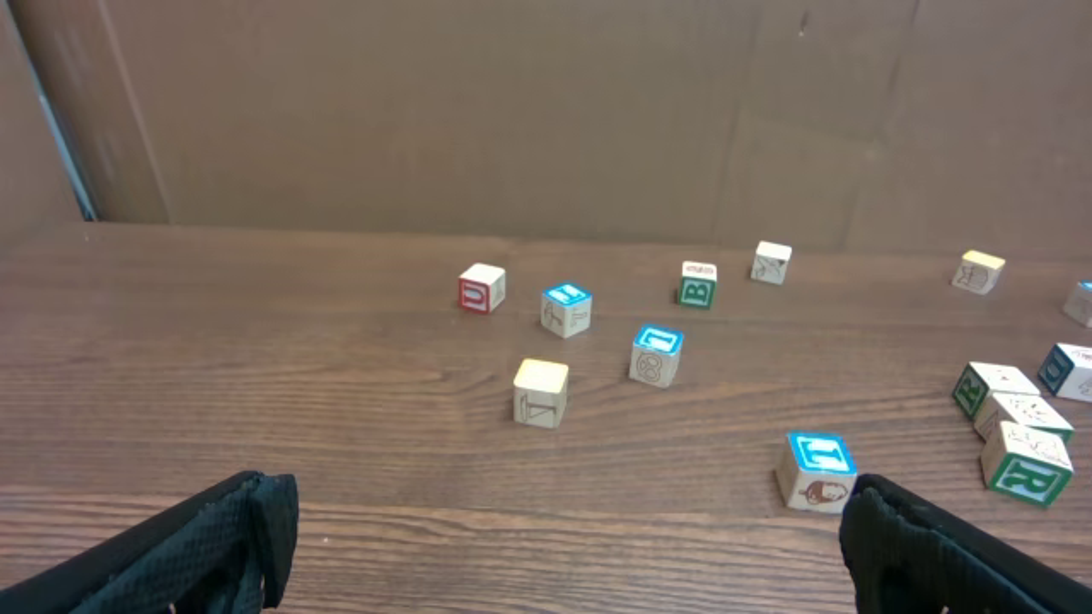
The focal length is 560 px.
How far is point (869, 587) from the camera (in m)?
0.087
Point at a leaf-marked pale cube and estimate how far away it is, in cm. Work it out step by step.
Position in the image: (1026, 459)
Opposite edges: (1015, 497), (1037, 431)
Apparent size = √((1037 - 1015)² + (497 - 431)²) = 70 px
Actual size ≈ 4.1 cm
Depth = focal length × actual size / apparent size = 560 × 4.1 / 70 = 32.8 cm
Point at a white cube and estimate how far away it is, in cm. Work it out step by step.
Position in the image: (567, 299)
Opposite edges: (566, 283), (566, 336)
Apparent size = 336 - 283 = 53 px
Actual size ≈ 4.3 cm
Depth = focal length × actual size / apparent size = 560 × 4.3 / 53 = 45.4 cm
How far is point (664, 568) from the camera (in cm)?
26.8
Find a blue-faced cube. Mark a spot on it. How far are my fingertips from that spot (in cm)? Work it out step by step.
Where the fingertips would meet: at (542, 504), depth ≈ 9.5 cm
Blue-faced cube: at (816, 468), depth ≈ 29.2 cm
Forward = object depth - fingertip depth = 29.2 - 9.5 = 19.7 cm
Right of the fingertips ≈ 14.3 cm
Down from the fingertips ≈ 5.1 cm
Straight-line distance = √(forward² + right² + down²) = √(19.7² + 14.3² + 5.1²) = 24.9 cm
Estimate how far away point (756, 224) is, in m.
0.612
